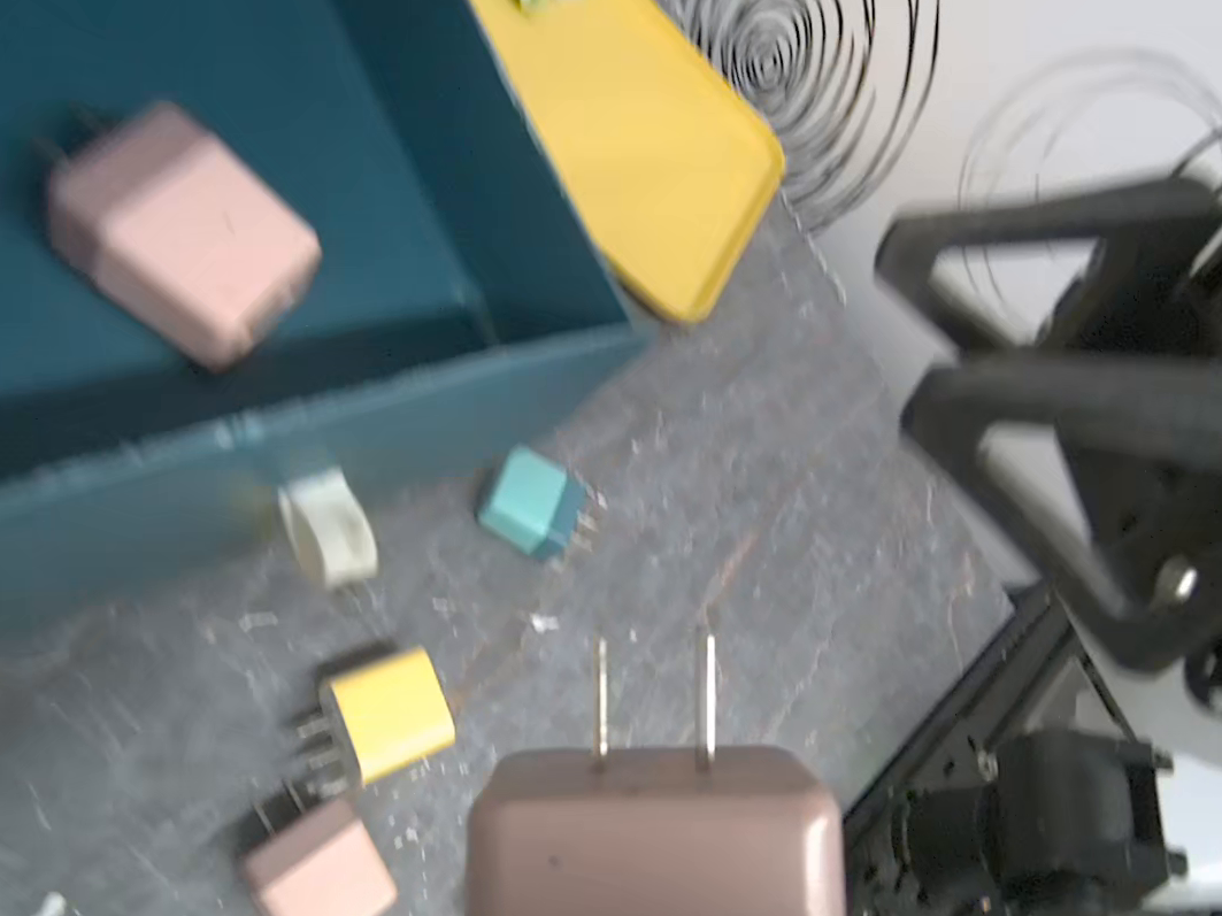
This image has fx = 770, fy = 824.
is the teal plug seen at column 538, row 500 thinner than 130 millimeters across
yes
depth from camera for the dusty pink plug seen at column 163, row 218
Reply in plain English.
I'd say 181 millimeters.
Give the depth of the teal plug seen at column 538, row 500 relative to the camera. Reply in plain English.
The camera is 401 millimeters from the teal plug seen at column 538, row 500.
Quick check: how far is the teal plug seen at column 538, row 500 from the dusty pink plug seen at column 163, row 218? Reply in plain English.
I'd say 232 millimeters.
